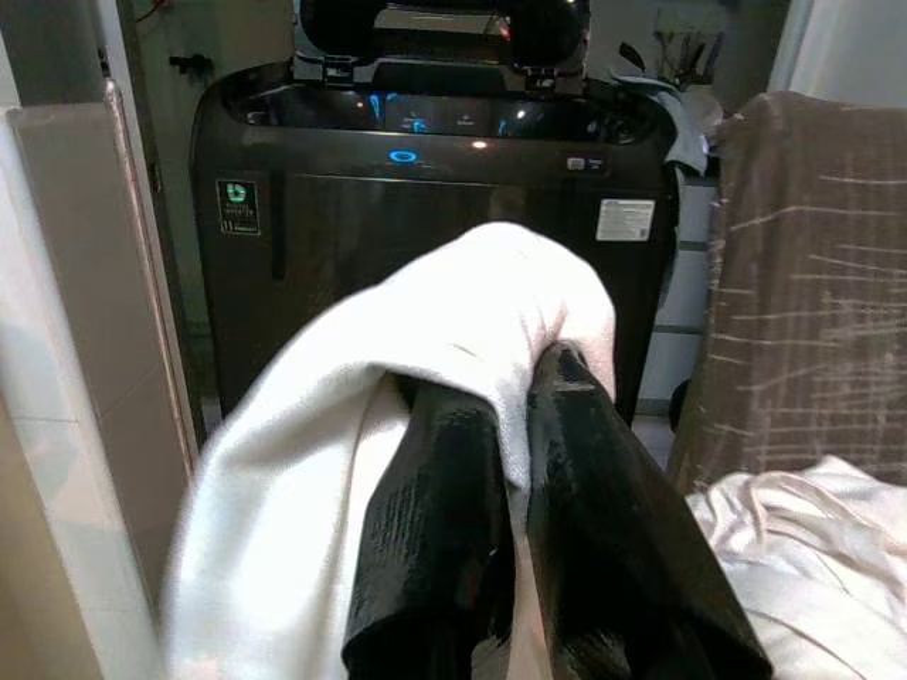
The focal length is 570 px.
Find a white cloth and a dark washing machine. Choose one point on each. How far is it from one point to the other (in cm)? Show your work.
White cloth: pixel (808, 544), depth ~ 31.1 cm
Dark washing machine: pixel (342, 166), depth ~ 60.7 cm
Difference in the image plane ~ 42.7 cm
Depth difference = 60.7 - 31.1 = 29.6 cm
Distance = sqrt(difference in the image plane**2 + depth difference**2) = sqrt(42.7**2 + 29.6**2) = 52.0 cm
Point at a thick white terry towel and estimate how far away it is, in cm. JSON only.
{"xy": [262, 570], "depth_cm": 8.0}
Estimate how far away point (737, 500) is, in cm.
34.4
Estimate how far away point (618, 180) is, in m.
0.645
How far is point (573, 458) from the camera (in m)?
0.065
